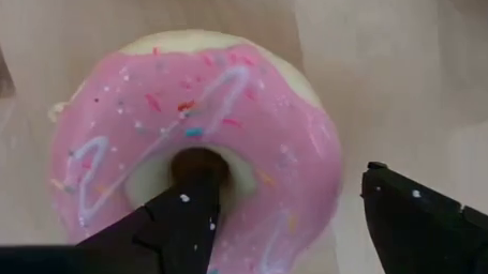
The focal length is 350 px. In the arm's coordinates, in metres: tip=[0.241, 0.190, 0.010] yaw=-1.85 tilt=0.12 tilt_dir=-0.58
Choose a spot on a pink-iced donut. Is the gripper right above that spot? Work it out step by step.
Pink-iced donut: pixel (197, 153)
Spot straight below the gripper: (290, 174)
Offset right in the image ≈ -0.028 m
Offset up in the image ≈ 0.010 m
Image right, in the arm's axes = (cos(yaw), sin(yaw)) = (cos(-1.85), sin(-1.85)) = (-0.276, -0.961)
Image up, in the arm's axes = (-sin(yaw), cos(yaw)) = (0.961, -0.276)
Move = offset right × image right + offset up × image up = -0.028 × (-0.276, -0.961) + 0.010 × (0.961, -0.276) = (0.017, 0.024) m
Target = tip + move = (0.241, 0.190) + (0.017, 0.024) = (0.258, 0.214) m
Length of the move = √(0.017² + 0.024²) = 0.029 m
Lined up (within 0.02 m)? 0.029 ≥ 0.02, so no
